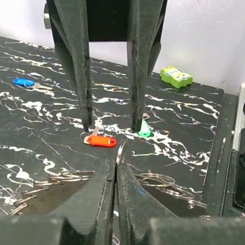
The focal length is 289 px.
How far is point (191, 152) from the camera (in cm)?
49.3
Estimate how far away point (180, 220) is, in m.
0.034
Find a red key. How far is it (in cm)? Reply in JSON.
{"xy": [101, 141], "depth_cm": 49.5}
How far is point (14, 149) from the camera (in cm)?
46.8
